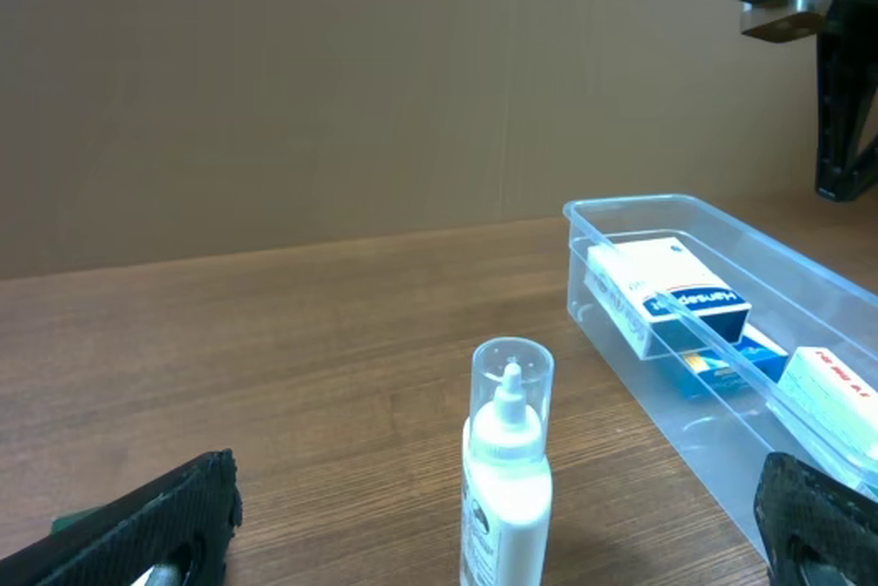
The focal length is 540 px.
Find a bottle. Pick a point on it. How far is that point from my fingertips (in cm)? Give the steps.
Where the fingertips would meet: at (496, 479), depth ≈ 9.5 cm
Bottle: at (505, 429), depth ≈ 18.6 cm
Forward = object depth − fingertip depth = 18.6 − 9.5 = 9.1 cm
Right of the fingertips ≈ 0.2 cm
Down from the fingertips ≈ 1.5 cm
Distance = √(forward² + right² + down²) = √(9.1² + 0.2² + 1.5²) = 9.2 cm
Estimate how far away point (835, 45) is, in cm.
24.2
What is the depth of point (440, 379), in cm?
40.1
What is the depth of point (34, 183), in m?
0.48
